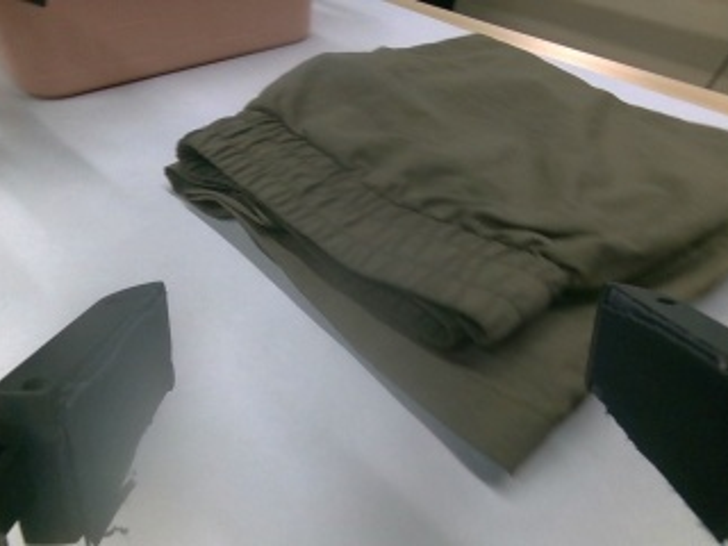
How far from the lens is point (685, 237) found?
0.20 meters

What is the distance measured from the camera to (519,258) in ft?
0.63

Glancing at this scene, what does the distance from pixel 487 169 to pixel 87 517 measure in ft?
0.75

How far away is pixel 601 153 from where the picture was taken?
27.0cm

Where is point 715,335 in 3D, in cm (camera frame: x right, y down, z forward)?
(5.2, 0.9, 7.6)

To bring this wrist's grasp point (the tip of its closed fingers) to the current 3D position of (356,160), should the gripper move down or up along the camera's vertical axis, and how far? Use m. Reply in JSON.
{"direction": "up", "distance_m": 0.061}

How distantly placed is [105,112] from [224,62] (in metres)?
0.11

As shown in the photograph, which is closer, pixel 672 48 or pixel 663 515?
pixel 663 515

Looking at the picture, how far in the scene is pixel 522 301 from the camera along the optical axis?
0.572ft

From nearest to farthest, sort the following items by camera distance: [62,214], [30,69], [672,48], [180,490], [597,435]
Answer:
[180,490]
[597,435]
[62,214]
[30,69]
[672,48]

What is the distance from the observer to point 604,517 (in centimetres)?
15.1

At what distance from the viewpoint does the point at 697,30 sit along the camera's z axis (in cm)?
121.8

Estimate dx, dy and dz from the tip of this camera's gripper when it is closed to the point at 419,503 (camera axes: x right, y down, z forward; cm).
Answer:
(1.5, 6.3, 3.8)

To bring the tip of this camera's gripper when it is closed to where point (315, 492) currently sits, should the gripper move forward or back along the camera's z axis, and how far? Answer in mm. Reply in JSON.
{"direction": "forward", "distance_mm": 38}

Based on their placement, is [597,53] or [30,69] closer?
[30,69]

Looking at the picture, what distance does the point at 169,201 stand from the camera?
10.09 inches

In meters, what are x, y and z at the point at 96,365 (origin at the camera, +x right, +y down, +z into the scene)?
(-0.037, 0.013, 0.067)

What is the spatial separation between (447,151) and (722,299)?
139 mm

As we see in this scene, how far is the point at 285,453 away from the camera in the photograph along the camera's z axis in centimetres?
15.9

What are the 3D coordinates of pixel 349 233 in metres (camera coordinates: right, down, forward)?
(-0.007, -0.017, 0.211)

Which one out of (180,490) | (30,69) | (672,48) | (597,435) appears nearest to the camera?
(180,490)

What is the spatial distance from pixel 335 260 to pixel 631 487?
0.13m

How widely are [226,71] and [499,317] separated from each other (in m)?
0.32

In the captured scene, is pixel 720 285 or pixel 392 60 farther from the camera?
pixel 392 60

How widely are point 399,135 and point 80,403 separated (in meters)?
0.23

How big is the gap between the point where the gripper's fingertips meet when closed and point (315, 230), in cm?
10.2

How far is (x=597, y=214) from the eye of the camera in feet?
0.71
